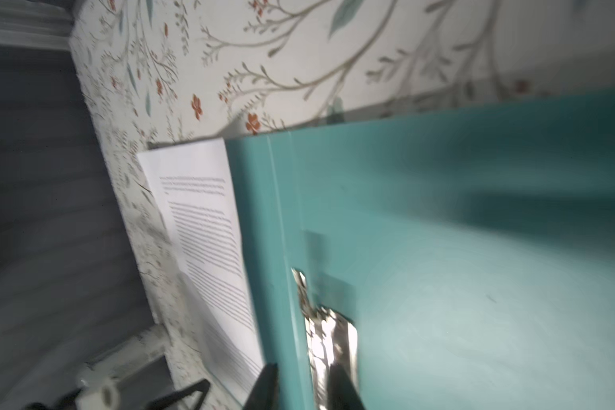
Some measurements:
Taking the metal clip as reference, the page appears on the left side in the photo.
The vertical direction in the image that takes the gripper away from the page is down.
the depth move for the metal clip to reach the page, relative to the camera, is farther
